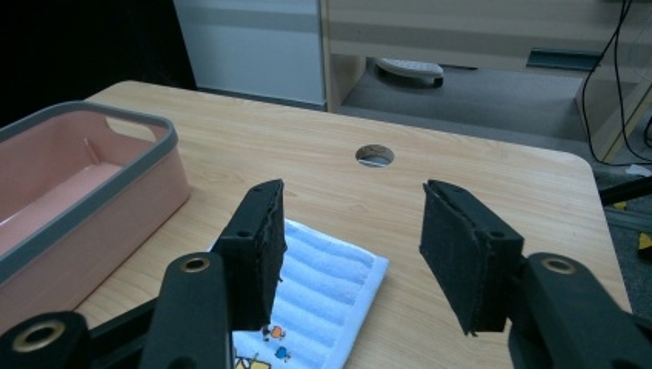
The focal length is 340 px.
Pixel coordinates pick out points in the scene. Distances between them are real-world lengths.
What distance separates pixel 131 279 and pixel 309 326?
0.587 feet

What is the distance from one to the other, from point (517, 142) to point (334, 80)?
84.9cm

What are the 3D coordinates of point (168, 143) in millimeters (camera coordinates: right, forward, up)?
(-154, 328, 40)

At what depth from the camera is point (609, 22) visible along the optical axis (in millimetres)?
1044

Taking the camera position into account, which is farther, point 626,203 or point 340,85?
point 340,85

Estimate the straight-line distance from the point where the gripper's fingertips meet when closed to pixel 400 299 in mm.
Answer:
198

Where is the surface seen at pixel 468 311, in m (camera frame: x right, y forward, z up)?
(0.032, 0.075, -0.029)

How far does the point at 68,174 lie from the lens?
42.3 cm

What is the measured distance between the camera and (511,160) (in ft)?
1.352

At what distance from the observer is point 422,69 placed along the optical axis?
5.867 feet

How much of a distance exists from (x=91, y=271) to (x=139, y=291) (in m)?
0.043

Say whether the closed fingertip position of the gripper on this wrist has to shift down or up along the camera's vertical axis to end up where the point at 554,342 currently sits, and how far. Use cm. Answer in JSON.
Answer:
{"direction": "down", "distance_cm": 1.9}

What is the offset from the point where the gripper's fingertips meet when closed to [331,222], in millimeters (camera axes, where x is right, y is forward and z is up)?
(-3, 237, -33)

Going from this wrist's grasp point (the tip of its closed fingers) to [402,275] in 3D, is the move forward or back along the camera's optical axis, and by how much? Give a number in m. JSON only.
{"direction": "forward", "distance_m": 0.184}

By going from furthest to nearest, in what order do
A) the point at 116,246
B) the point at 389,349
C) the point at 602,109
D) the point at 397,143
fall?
the point at 602,109
the point at 397,143
the point at 116,246
the point at 389,349

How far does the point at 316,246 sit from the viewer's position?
0.305 meters

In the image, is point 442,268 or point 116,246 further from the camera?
point 116,246

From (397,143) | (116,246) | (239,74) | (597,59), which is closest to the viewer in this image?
(116,246)

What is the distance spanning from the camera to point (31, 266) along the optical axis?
0.786 ft

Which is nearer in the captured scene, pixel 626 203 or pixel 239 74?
pixel 626 203

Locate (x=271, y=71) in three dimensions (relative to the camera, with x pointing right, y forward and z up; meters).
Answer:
(-0.255, 1.582, 0.534)

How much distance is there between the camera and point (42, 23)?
115.0 cm

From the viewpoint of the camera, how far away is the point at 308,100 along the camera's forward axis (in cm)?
161.6

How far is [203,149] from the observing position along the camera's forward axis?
0.465 m

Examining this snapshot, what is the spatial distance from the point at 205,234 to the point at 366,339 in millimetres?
191

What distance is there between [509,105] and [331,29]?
37.36 inches

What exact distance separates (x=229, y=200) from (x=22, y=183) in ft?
0.786
